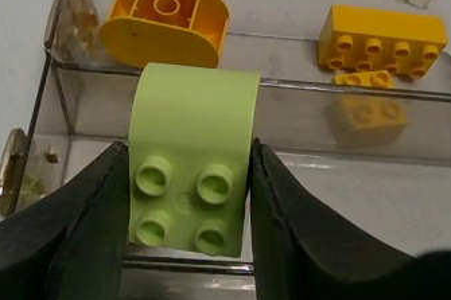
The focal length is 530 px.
If a point cloud filter discards everything beyond a cutoff distance, which of the orange-yellow face brick at 364,39 or the lime green lego at 193,113 could survive while the other is cut? Return JSON. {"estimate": "the lime green lego"}
To avoid crossing, the arm entering from the image's left edge should take which object, the lime green lego at 193,113 or the orange-yellow face brick at 364,39? Return JSON. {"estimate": "the lime green lego"}
Suppose the orange-yellow face brick at 364,39 slid a tiny bit right within the picture. Would its on-screen distance from the lime green lego at 193,113 grow? Return JSON. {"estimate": "yes"}
Would the orange-yellow face brick at 364,39 need a longer hook than the lime green lego at 193,113 to pull it in to the camera? Return JSON. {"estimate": "yes"}
If this picture were rotated 90 degrees clockwise, which of the lime green lego at 193,113 or the orange-yellow face brick at 364,39 would be further left? Return JSON. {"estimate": "the lime green lego"}
